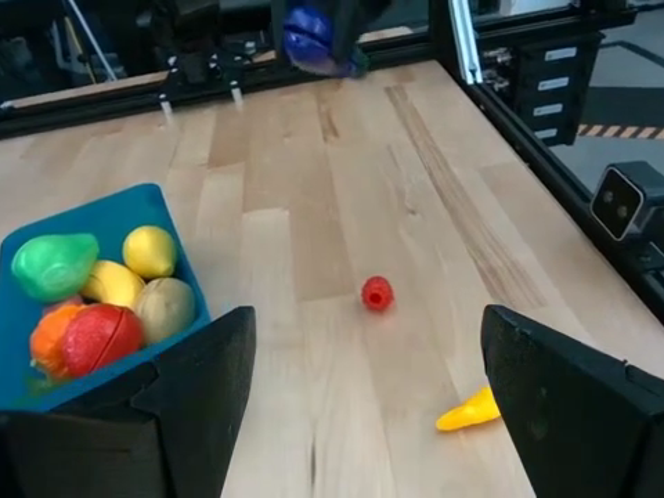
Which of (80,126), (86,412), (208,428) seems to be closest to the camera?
(86,412)

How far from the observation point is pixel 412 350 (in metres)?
0.291

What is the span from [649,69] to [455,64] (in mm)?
2645

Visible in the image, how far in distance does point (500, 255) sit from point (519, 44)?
469mm

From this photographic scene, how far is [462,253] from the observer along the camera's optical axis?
35.4 centimetres

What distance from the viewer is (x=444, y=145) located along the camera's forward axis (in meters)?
0.483

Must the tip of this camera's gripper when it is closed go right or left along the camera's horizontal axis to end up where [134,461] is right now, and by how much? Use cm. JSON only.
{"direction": "left", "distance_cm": 3.5}

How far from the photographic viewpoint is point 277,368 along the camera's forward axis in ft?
0.960

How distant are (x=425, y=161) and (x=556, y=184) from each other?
0.126 m

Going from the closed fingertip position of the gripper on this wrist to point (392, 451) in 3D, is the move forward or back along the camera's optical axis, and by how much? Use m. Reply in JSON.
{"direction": "forward", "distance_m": 0.133}

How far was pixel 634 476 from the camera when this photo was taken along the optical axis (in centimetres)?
6.3

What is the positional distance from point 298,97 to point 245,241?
0.309m

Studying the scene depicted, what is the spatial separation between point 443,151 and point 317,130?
158mm

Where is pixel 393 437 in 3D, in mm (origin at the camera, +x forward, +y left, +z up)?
(248, -34, -105)

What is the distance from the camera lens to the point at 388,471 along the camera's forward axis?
0.235 metres

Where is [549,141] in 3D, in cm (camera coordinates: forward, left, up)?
(76.4, -36.7, 18.1)

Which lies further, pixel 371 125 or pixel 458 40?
pixel 458 40

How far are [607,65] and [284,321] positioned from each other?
3.093 metres

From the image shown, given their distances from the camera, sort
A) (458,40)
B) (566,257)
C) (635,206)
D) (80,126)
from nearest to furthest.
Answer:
(635,206), (566,257), (458,40), (80,126)

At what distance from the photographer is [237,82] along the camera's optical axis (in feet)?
2.138

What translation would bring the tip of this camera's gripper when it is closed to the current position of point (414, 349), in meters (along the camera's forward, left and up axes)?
(0.181, -0.046, -0.045)

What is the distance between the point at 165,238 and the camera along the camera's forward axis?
0.358 meters

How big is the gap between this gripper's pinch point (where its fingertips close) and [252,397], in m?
0.193

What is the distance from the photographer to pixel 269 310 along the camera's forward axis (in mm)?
334

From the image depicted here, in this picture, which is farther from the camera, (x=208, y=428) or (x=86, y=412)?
(x=208, y=428)

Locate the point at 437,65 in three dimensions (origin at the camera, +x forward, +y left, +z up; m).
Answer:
(0.653, -0.152, 0.265)

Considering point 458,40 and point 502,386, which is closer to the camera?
point 502,386
